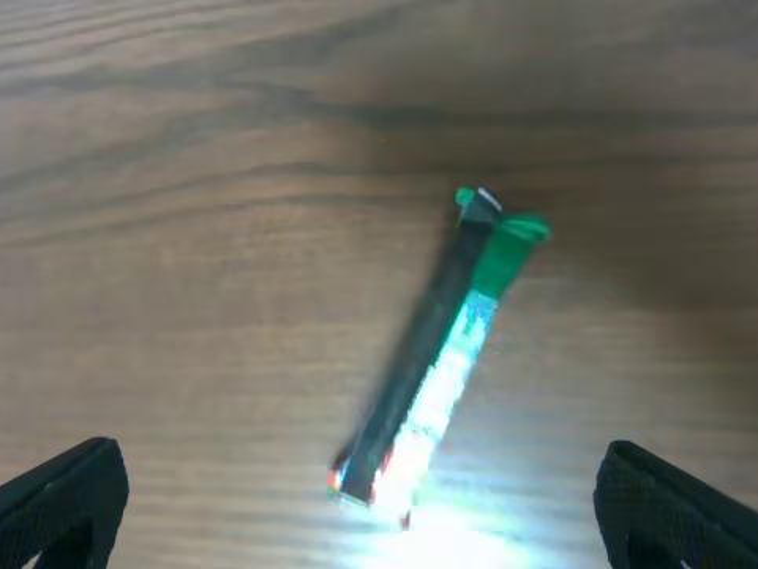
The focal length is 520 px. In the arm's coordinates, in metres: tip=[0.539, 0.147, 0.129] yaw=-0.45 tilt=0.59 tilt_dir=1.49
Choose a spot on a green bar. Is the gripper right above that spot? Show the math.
Green bar: at (439, 351)
Spot straight below the gripper: (421, 391)
Offset right in the picture: about 0.007 m
Offset up in the picture: about 0.017 m
Picture right, in the arm's axes = (cos(yaw), sin(yaw)) = (cos(-0.45), sin(-0.45)) = (0.900, -0.435)
Picture up, in the arm's axes = (-sin(yaw), cos(yaw)) = (0.435, 0.900)
Move = offset right * picture right + offset up * picture up = 0.007 * (0.900, -0.435) + 0.017 * (0.435, 0.900) = (0.014, 0.012) m
Target = tip + move = (0.539, 0.147) + (0.014, 0.012) = (0.553, 0.159) m
Distance to move = sqrt(0.014^2 + 0.012^2) = 0.018 m
Lined up (within 0.02 m)? 0.018 < 0.02, so yes
